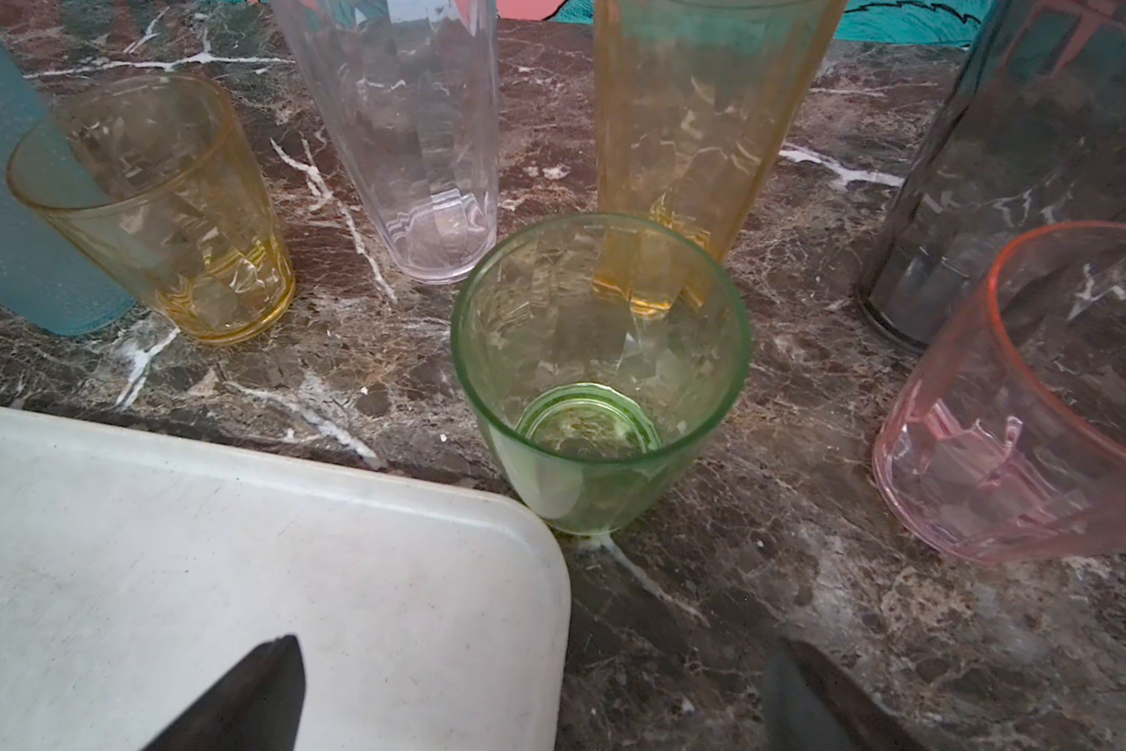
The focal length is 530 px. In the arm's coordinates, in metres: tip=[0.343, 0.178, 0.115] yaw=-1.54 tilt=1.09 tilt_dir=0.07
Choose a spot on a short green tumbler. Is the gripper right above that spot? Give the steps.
Short green tumbler: pixel (596, 386)
Where the gripper would land: (544, 717)
Error right in the image ≈ 0.027 m
Error up in the image ≈ 0.117 m
Image right, in the arm's axes = (cos(yaw), sin(yaw)) = (cos(-1.54), sin(-1.54)) = (0.031, -1.000)
Image up, in the arm's axes = (-sin(yaw), cos(yaw)) = (1.000, 0.031)
Move = error right · image right + error up · image up = 0.027 · (0.031, -1.000) + 0.117 · (1.000, 0.031) = (0.118, -0.023) m
New position = tip + move = (0.343, 0.178) + (0.118, -0.023) = (0.461, 0.155) m
Length of the move = √(0.118² + (-0.023)²) = 0.120 m
Lined up (within 0.02 m)? 0.120 ≥ 0.02, so no
